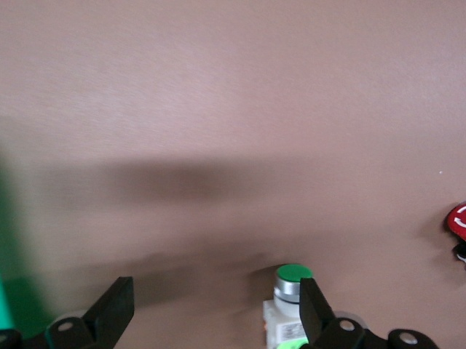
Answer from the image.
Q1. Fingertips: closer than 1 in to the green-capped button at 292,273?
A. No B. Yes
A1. A.

